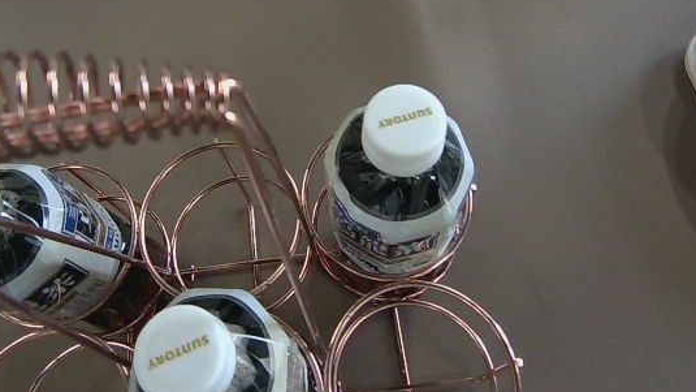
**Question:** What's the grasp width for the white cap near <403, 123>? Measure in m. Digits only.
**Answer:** 0.030

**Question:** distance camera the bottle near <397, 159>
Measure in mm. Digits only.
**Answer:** 220

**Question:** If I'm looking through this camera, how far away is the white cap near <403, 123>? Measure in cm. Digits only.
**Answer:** 21.9

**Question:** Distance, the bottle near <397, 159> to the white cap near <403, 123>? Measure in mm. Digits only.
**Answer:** 13

